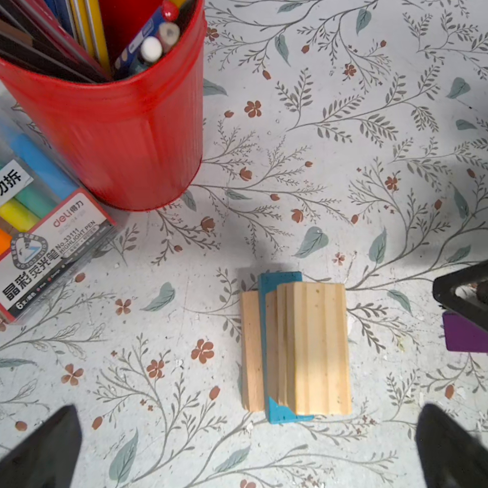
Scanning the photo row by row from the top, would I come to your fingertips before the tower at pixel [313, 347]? No.
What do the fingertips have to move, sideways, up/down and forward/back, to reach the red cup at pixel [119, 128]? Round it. Left 6 cm / up 6 cm / forward 10 cm.
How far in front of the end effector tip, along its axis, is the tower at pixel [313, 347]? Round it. 7 cm.
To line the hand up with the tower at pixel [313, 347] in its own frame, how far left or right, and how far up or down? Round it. Right 3 cm / down 4 cm.
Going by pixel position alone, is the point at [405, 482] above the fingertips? No.
